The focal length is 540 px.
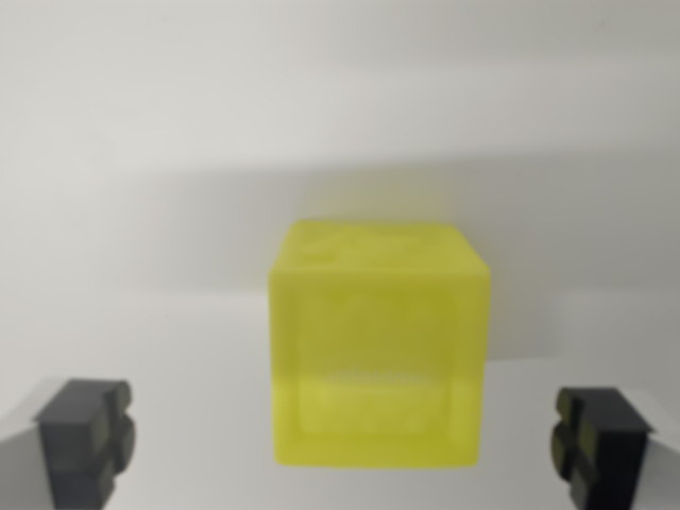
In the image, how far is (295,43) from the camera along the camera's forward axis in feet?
0.524

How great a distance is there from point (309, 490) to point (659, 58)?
0.614 feet

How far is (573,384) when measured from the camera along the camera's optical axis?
0.626ft

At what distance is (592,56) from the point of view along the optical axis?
0.524 ft

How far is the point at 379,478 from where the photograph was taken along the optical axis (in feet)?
0.668

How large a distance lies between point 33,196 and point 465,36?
14.3cm

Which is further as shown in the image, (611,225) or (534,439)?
(534,439)

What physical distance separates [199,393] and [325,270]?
0.092 m

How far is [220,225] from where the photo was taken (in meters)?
0.176

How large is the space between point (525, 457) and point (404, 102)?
0.444ft

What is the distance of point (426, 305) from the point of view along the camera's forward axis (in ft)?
0.430

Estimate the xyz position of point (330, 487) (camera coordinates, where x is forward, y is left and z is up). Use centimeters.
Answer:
(20.5, 0.7, -8.7)

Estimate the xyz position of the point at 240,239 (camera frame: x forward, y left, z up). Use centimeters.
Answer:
(17.8, 3.6, 0.6)

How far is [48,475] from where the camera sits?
3.52 inches

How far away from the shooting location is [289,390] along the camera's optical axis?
136 mm

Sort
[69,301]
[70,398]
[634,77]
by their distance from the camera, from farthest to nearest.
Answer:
[69,301] → [634,77] → [70,398]

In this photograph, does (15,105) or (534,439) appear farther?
(534,439)

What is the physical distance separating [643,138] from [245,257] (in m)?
0.131

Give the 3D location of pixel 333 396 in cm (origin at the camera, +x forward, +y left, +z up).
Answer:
(13.7, 0.4, -3.6)

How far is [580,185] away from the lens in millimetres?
171

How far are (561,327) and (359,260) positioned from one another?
87mm

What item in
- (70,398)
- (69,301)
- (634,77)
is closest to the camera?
(70,398)

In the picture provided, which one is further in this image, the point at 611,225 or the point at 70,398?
the point at 611,225
